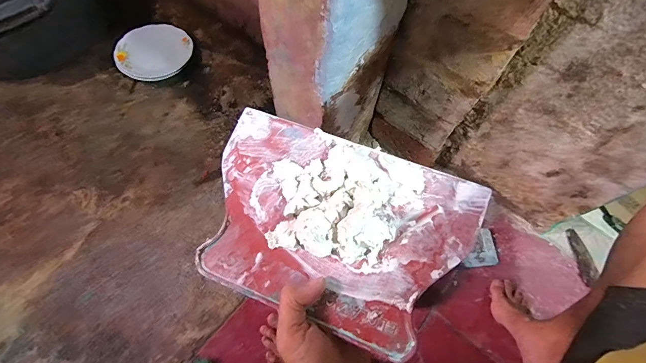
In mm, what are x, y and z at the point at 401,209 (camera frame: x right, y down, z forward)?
(61, 22, 261)

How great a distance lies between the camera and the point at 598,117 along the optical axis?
1.654 feet

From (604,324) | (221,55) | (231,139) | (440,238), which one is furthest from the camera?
(221,55)

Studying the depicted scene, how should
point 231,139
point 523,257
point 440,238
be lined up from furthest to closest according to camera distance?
point 523,257 > point 231,139 > point 440,238

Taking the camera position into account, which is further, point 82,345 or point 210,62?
point 210,62

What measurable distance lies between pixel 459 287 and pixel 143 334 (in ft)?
2.11

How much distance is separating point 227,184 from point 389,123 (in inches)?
22.16

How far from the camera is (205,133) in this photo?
91.0 centimetres

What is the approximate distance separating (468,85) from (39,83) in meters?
1.20

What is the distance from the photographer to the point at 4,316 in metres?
0.71

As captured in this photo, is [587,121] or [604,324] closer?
[604,324]

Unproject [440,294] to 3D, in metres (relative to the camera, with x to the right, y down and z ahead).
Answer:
(0.245, 0.236, 0.700)

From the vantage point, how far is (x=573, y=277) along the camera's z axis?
73.2 cm

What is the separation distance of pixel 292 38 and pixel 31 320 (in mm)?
770

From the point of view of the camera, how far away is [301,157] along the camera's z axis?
281 millimetres

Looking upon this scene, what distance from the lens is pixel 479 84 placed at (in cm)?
54.7

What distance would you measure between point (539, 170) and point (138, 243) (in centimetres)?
84.7

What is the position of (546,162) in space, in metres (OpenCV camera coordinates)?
(0.418, -0.036, 0.624)

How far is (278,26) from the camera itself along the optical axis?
46.9 centimetres

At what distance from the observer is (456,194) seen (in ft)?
0.85

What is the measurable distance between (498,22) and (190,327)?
73.4 centimetres

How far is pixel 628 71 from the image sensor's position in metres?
0.44

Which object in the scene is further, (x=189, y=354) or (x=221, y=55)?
(x=221, y=55)
